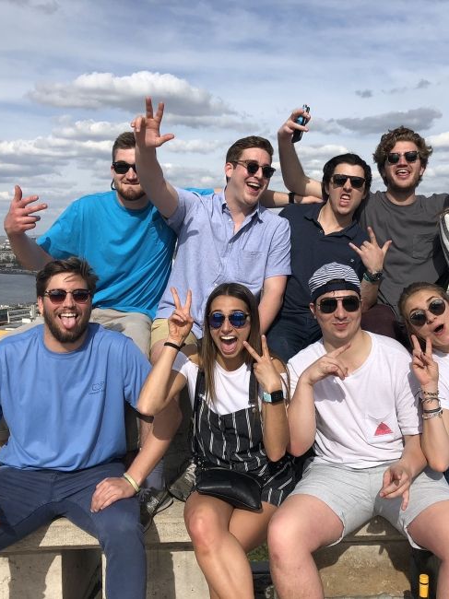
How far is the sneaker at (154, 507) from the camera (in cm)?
278.1
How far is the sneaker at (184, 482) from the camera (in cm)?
290.6
